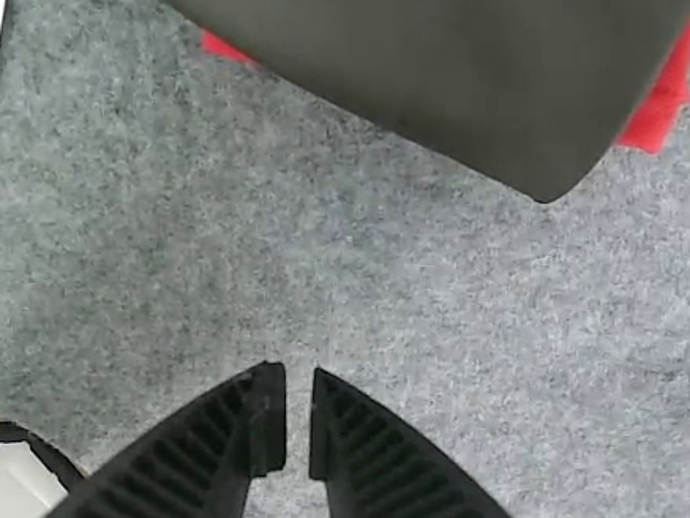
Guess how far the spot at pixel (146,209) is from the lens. ~0.232 metres
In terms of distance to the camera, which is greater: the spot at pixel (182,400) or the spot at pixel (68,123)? the spot at pixel (182,400)
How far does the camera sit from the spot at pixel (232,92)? ~0.225 metres
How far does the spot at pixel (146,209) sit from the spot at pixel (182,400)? ~0.072 metres
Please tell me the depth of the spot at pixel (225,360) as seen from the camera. ~0.254 metres
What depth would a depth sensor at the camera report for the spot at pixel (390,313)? ~0.259 metres
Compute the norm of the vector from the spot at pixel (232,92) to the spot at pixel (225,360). ~0.094 metres
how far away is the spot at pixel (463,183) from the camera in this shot ~0.248 metres
